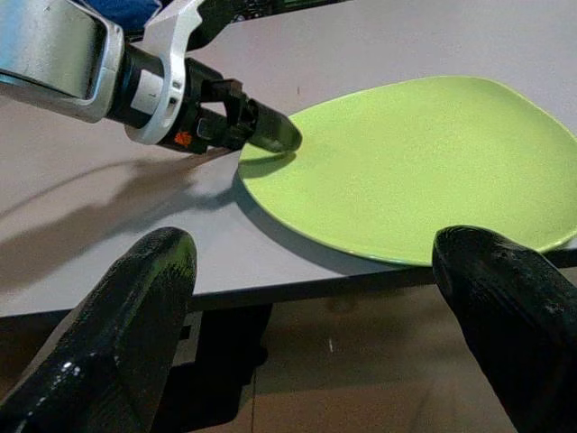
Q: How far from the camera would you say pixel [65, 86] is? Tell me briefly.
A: Depth: 188 millimeters.
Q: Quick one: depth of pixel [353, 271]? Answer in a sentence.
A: That's 207 millimeters.
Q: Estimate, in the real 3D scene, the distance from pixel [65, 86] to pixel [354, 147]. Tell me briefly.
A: Around 205 millimeters.
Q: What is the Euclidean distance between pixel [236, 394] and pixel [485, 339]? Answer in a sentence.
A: The distance is about 837 millimeters.
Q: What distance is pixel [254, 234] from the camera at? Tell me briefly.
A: 240 millimeters or so.
